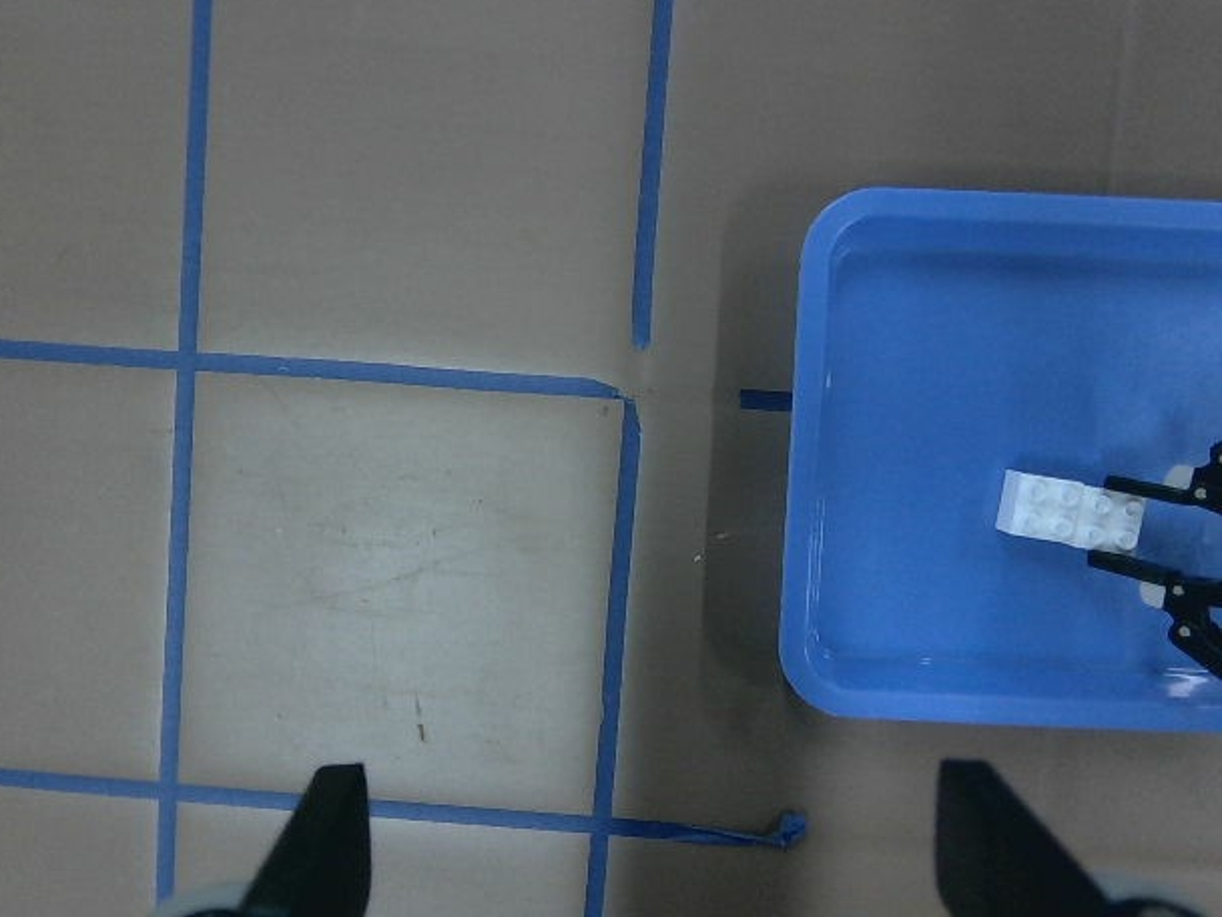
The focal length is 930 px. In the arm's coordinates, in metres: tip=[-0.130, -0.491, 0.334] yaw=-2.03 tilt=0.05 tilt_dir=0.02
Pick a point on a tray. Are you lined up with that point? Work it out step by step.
Tray: at (901, 356)
Where the gripper would land: (622, 504)
Offset right in the picture ≈ 0.147 m
Offset up in the picture ≈ 0.079 m
Picture right, in the arm's axes = (cos(yaw), sin(yaw)) = (cos(-2.03), sin(-2.03)) = (-0.443, -0.896)
Picture up, in the arm's axes = (-sin(yaw), cos(yaw)) = (0.896, -0.443)
Move = offset right × picture right + offset up × picture up = 0.147 × (-0.443, -0.896) + 0.079 × (0.896, -0.443) = (0.006, -0.167) m
Target = tip + move = (-0.130, -0.491) + (0.006, -0.167) = (-0.124, -0.658) m
Length of the move = √(0.006² + (-0.167)²) = 0.167 m
Lined up (within 0.02 m)? 0.167 ≥ 0.02, so no
